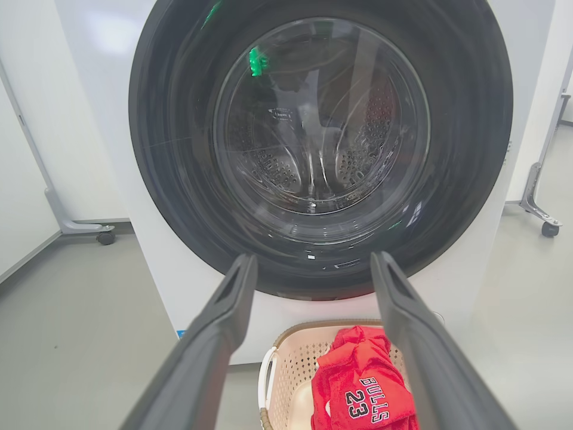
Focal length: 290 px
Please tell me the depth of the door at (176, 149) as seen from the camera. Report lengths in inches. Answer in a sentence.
The camera's distance to the door at (176, 149) comes out to 15.0 inches.
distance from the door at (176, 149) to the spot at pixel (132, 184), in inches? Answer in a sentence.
The straight-line distance between the door at (176, 149) and the spot at pixel (132, 184) is 4.3 inches.
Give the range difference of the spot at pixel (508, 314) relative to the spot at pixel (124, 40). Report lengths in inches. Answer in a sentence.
The additional distance from the camera to the spot at pixel (508, 314), beyond the spot at pixel (124, 40), is 14.0 inches.
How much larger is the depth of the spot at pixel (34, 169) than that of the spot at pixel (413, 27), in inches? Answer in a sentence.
In this image, the spot at pixel (34, 169) is behind the spot at pixel (413, 27) by roughly 27.2 inches.
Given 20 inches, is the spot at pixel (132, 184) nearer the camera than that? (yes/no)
yes
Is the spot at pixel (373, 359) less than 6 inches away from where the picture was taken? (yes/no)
no
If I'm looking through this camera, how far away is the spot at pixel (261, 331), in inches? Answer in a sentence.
From the viewpoint of this photo, the spot at pixel (261, 331) is 20.6 inches away.
